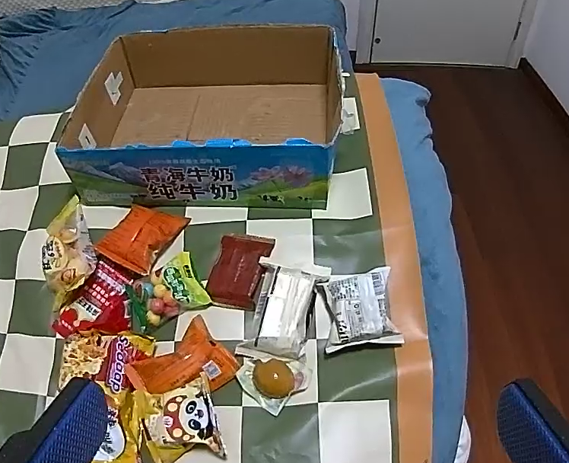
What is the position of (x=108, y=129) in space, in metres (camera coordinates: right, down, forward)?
(-0.248, -0.145, 0.619)

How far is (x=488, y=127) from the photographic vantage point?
1788 millimetres

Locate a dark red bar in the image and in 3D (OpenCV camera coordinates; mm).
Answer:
[239, 271], at (-49, 43, 504)

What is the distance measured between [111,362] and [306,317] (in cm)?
21.0

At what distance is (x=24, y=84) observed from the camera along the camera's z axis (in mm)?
1334

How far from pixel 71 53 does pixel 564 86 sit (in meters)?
2.025

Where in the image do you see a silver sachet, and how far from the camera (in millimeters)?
[360, 311], 472 millimeters

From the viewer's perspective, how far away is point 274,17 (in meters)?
1.487

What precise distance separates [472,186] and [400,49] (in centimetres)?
81.9

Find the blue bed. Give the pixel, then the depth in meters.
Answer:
(446,263), 0.532 meters

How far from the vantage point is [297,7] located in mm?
1520

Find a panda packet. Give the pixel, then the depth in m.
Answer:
(184, 416), 0.409 m

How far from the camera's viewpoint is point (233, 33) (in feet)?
1.999

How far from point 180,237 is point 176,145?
11.6 cm

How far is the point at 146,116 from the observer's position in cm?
65.7

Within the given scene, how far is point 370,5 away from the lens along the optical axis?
1844mm

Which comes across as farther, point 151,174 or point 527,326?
point 527,326

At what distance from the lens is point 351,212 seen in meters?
0.536

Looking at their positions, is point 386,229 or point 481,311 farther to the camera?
point 481,311

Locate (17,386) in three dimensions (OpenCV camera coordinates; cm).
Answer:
(-30.9, 17.4, 45.7)

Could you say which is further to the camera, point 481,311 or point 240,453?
point 481,311
